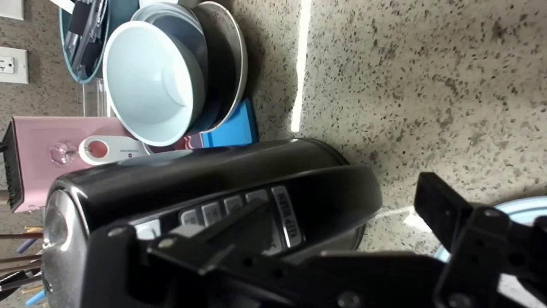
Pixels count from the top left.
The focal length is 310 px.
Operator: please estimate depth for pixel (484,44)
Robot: around 9.4 in
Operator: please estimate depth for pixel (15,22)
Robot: around 24.9 in
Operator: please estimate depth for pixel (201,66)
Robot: around 14.1 in
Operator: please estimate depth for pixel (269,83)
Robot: around 15.5 in
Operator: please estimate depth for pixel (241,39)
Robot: around 15.0 in
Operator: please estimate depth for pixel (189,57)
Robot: around 13.8 in
